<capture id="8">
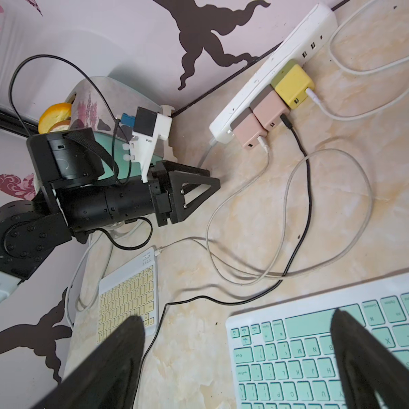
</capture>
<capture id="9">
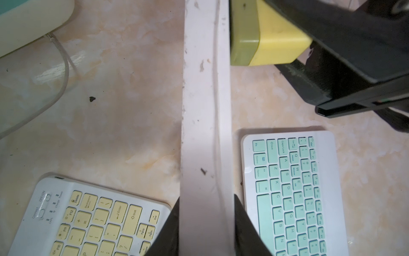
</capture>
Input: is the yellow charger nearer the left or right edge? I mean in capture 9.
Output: right
